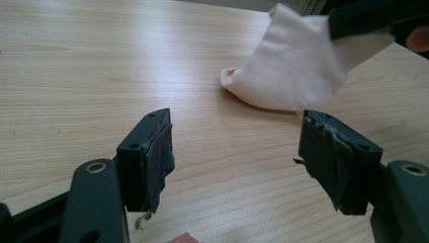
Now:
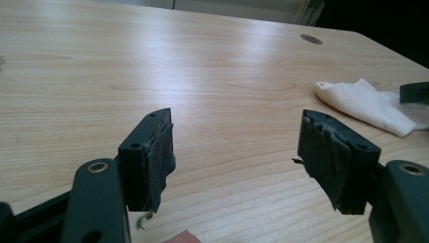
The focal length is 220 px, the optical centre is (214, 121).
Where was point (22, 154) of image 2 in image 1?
[19, 148]
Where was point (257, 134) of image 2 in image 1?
[259, 128]
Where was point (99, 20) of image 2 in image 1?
[98, 11]
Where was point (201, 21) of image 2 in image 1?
[203, 12]
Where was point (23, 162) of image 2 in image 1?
[20, 156]
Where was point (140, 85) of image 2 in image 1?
[140, 77]
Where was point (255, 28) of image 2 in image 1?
[258, 20]
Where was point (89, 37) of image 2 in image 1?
[88, 28]
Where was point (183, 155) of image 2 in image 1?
[184, 149]
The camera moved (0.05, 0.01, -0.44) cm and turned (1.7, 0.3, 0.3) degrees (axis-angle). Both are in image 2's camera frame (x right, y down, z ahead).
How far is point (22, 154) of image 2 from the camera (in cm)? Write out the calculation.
Match in image 1: (19, 148)
Lens distortion: small
Corrected for the turn = (19, 148) rotated by (-1.7, -0.3, -0.3) degrees = (16, 156)
Disparity in x = 16 - 22 = -6 px, too small to triangulate
Depth ≈ 13.1 cm
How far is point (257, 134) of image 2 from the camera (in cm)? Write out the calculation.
Match in image 1: (259, 128)
Lens distortion: small
Corrected for the turn = (259, 128) rotated by (-1.7, -0.3, -0.3) degrees = (258, 134)
Disparity in x = 258 - 257 = 1 px, too small to triangulate
Depth ≈ 19.2 cm
